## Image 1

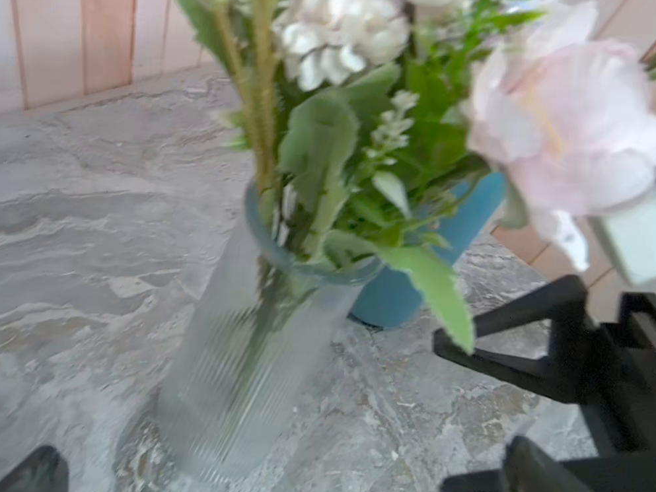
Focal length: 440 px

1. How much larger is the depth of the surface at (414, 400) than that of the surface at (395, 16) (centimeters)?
~27.5 cm
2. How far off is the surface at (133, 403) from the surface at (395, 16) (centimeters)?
~28.9 cm
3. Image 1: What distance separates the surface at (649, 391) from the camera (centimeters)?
~19.0 cm
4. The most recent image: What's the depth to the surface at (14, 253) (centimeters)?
~33.1 cm
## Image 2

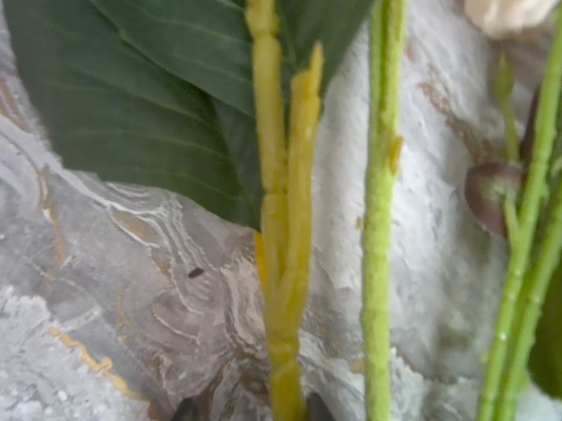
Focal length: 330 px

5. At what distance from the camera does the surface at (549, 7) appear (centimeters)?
~10.1 cm
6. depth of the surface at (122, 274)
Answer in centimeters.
~9.2 cm
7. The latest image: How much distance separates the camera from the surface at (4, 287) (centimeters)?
~8.4 cm
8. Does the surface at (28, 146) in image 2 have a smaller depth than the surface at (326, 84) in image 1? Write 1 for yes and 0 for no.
1
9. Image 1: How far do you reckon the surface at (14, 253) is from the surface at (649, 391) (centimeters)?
~40.2 cm
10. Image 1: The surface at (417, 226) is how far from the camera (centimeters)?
~15.4 cm
